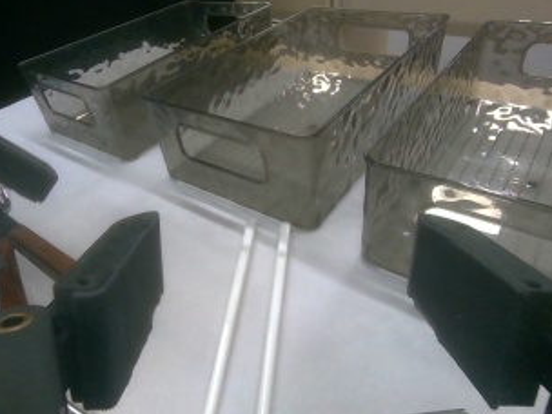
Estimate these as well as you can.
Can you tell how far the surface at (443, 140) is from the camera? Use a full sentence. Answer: The camera sees the surface at (443, 140) at a depth of 0.35 meters.
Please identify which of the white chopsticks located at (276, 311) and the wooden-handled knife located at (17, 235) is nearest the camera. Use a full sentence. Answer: Between the white chopsticks located at (276, 311) and the wooden-handled knife located at (17, 235), the lens is nearest to the white chopsticks.
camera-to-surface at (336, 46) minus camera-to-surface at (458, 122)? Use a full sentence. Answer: Subtracting the depth of the surface at (458, 122) from that of the surface at (336, 46) gives 0.10 meters.
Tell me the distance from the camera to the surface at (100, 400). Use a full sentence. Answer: The range from the camera to the surface at (100, 400) is 0.07 meters.
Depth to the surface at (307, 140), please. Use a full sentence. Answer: From the lens, the surface at (307, 140) is about 0.23 meters away.
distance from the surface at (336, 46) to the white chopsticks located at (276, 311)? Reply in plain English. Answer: Straight-line distance, the surface at (336, 46) to the white chopsticks located at (276, 311): 0.35 meters.
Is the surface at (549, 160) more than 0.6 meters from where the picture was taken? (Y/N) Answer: N.
